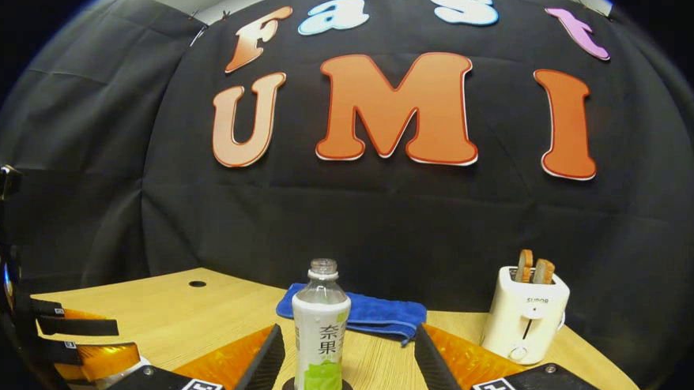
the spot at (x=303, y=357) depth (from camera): 19.6 cm
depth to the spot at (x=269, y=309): 46.7 cm
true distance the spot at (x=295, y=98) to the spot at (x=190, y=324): 61.9 cm
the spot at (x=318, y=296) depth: 20.4 cm
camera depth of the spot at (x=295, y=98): 58.8 cm
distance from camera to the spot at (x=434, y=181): 46.8 cm
